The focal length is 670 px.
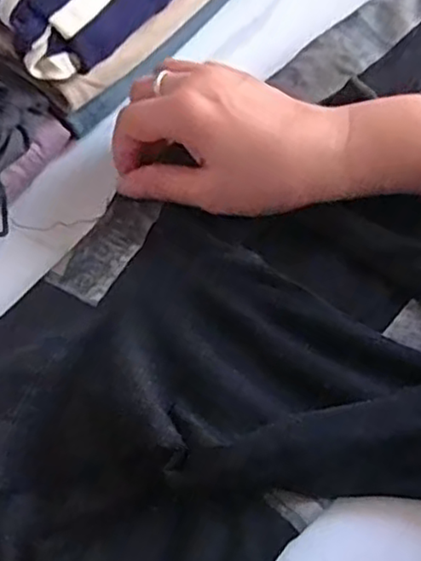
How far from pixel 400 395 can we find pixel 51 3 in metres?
0.278

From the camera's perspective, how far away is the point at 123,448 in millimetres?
319

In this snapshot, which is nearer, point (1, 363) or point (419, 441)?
point (419, 441)

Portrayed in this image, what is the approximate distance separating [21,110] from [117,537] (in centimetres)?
23.9

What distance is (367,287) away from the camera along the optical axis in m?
0.356

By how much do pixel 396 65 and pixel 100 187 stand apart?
0.206 metres

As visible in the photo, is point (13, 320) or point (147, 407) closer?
point (147, 407)

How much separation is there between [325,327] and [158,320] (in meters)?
0.088

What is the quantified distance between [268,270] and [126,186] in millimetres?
105

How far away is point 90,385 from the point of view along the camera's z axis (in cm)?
34.1

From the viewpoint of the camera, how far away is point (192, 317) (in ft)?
1.161

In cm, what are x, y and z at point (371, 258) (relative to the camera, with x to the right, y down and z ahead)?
(8.8, -1.1, 36.0)

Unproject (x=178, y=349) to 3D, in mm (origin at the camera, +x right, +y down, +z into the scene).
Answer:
(-16, 37, 345)

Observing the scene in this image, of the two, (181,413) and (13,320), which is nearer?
(181,413)

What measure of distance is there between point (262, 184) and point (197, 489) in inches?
6.37

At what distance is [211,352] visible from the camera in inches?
13.47

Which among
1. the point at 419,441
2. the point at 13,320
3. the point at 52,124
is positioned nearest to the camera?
the point at 419,441

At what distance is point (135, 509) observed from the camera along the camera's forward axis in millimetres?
309

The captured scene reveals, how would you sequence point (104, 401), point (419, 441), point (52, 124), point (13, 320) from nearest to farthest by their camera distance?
1. point (419, 441)
2. point (104, 401)
3. point (13, 320)
4. point (52, 124)

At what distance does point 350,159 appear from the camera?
34.7 cm

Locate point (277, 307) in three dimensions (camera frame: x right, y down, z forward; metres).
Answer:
(0.035, 0.015, 0.347)

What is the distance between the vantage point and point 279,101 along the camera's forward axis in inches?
14.49

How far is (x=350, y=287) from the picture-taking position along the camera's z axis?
0.357m
